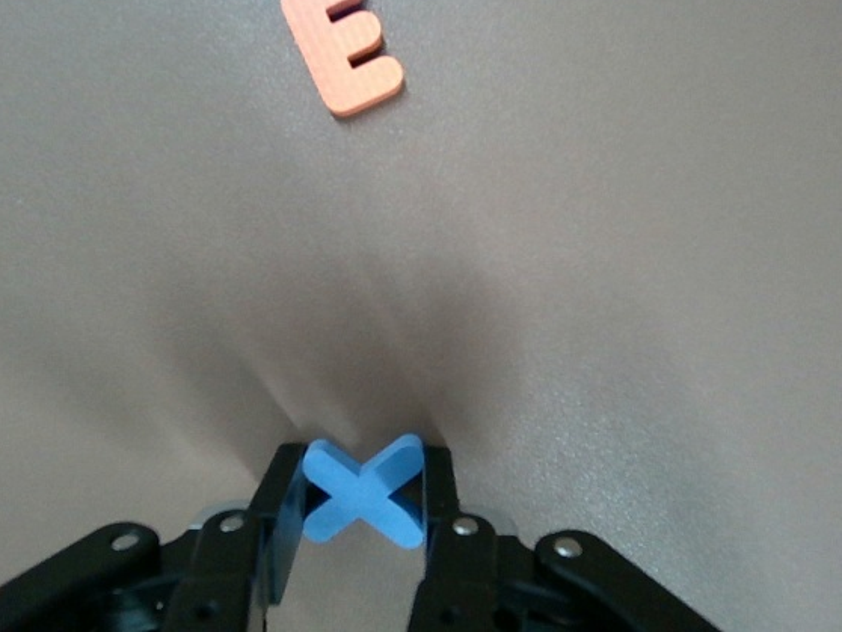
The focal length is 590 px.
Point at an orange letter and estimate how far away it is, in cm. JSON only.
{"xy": [329, 44], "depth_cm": 13.8}
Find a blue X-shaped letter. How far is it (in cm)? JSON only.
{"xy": [359, 489], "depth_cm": 15.0}
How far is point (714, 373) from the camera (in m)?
0.15
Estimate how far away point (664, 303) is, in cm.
15.1
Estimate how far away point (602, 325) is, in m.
0.15
